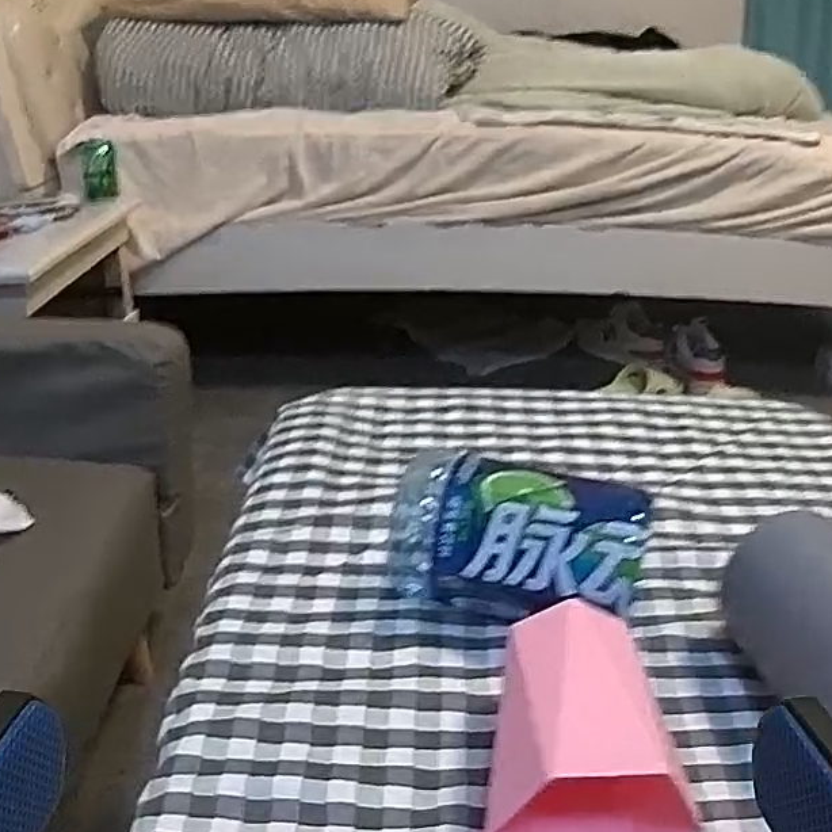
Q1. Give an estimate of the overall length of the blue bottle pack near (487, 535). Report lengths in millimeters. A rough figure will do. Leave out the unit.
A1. 105

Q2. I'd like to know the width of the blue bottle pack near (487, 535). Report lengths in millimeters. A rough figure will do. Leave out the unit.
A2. 65

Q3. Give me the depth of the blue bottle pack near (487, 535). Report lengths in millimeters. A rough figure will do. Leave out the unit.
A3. 346

